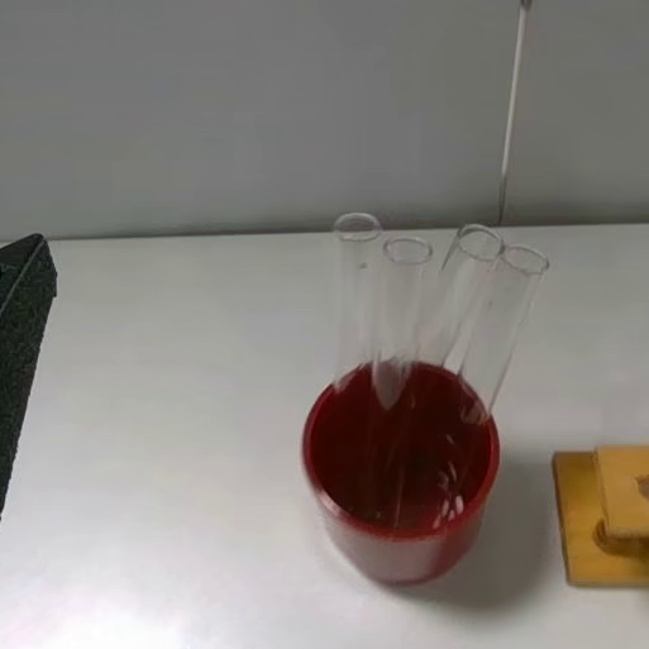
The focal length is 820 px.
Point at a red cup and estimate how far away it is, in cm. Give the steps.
Location: (401, 461)
Opposite edges: (398, 397), (407, 583)
Apparent span = sqrt((407 - 398)^2 + (583 - 397)^2) = 186 px
Actual span ≈ 8.6 cm
Depth = focal length * actual span / apparent span = 820 * 8.6 / 186 = 37.9 cm
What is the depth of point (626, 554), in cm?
38.7
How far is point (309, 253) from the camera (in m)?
0.54
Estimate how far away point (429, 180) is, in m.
0.50
